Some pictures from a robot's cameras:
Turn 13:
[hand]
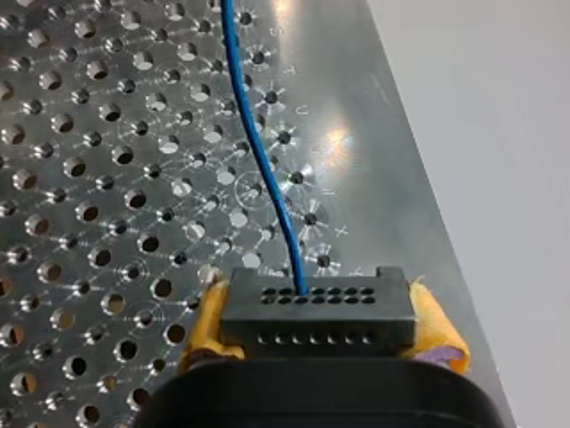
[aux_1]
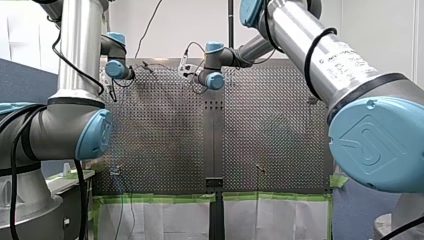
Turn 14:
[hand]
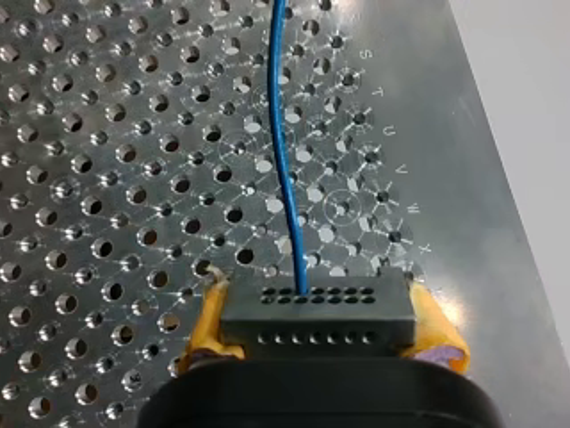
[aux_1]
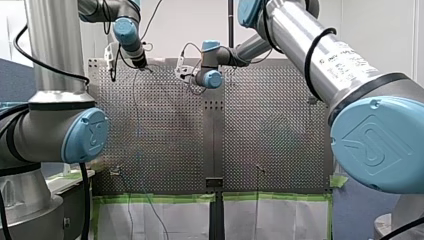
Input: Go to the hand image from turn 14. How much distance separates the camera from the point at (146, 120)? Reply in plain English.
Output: The depth of the point at (146, 120) is 256 millimetres.
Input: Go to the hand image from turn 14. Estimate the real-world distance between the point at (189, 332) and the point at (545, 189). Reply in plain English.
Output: The 3D distance between the point at (189, 332) and the point at (545, 189) comes to 184 millimetres.
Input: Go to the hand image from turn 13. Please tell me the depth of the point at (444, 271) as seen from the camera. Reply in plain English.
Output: The z-distance from the camera to the point at (444, 271) is 247 millimetres.
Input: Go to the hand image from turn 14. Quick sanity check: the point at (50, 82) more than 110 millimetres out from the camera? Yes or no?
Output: Yes.
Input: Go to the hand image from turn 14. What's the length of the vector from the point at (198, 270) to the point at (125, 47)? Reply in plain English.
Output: In the real scene, the point at (198, 270) and the point at (125, 47) are separated by 112 millimetres, point to point.
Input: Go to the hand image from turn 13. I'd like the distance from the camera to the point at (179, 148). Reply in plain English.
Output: The point at (179, 148) is at a depth of 241 millimetres.
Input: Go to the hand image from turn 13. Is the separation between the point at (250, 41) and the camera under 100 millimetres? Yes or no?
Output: No.
